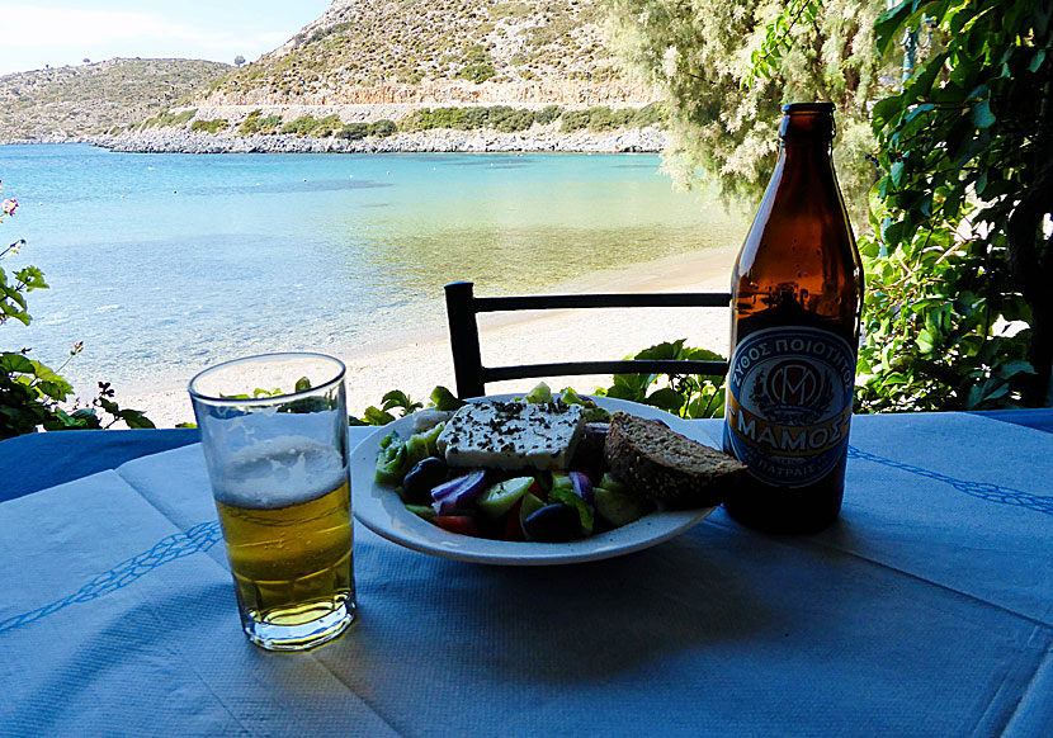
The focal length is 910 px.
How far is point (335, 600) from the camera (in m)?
0.47
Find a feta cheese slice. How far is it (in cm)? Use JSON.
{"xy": [511, 435], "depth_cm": 56.0}
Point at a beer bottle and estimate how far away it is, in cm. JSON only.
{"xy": [793, 339], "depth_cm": 50.2}
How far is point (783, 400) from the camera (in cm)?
50.8
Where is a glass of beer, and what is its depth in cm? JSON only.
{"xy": [281, 491], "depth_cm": 44.7}
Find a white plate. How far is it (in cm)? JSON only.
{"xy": [506, 552], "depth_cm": 47.5}
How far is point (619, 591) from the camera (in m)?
0.51
